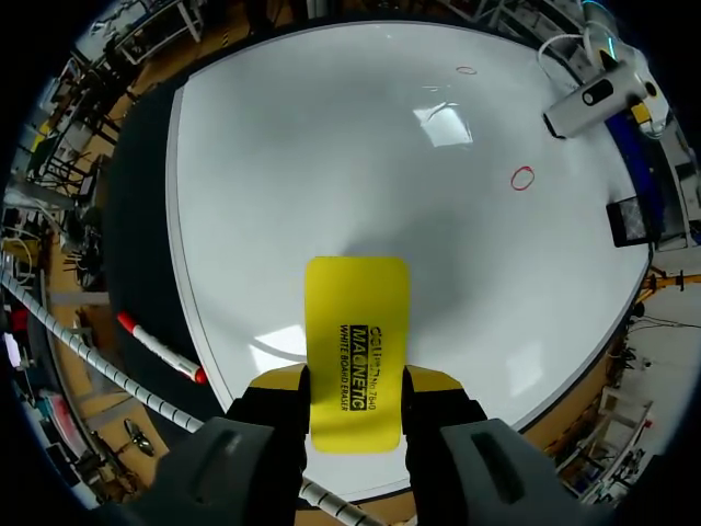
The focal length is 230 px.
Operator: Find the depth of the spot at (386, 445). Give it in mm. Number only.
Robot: 90
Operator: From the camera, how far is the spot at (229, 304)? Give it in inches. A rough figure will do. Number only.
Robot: 7
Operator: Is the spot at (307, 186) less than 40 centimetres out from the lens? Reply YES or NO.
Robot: YES
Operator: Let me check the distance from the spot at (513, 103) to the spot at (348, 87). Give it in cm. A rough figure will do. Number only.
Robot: 22
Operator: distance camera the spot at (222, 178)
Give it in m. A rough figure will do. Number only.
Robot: 0.17
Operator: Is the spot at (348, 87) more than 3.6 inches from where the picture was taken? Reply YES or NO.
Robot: YES
